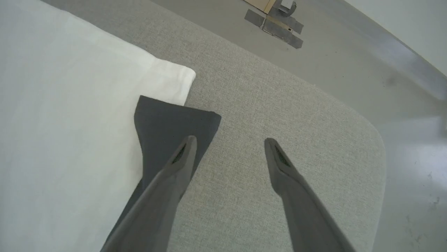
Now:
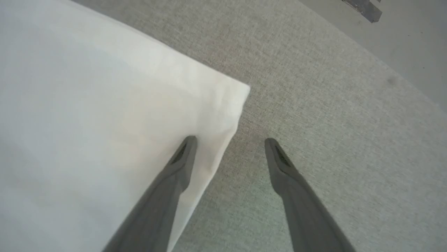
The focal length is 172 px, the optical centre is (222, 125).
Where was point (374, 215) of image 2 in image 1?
[261, 133]
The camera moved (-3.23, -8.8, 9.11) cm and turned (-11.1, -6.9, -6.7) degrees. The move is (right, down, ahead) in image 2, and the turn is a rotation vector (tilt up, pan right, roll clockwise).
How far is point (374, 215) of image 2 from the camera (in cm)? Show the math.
Match in image 1: (261, 133)
Lens distortion: too large to triangulate
Depth by eye ≈ 11.7 cm
